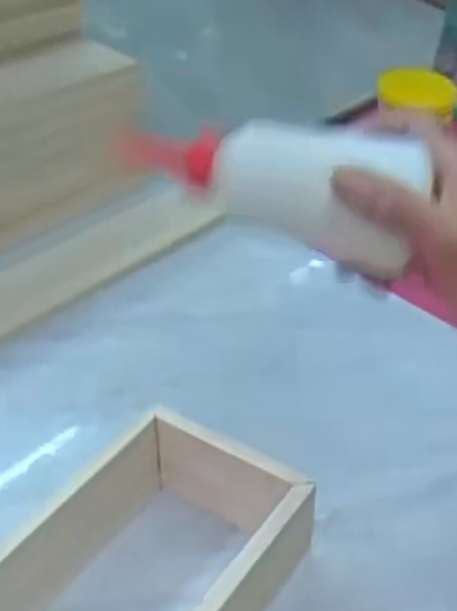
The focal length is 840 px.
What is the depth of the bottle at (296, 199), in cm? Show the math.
Edges: (122, 145), (405, 242)
Actual span: about 14.6 cm
Span in pixels = sqrt((405 - 122)^2 + (242 - 145)^2) = 299 px
Distance from the camera = focal length * actual span / span in pixels = 840 * 14.6 / 299 = 41.0 cm
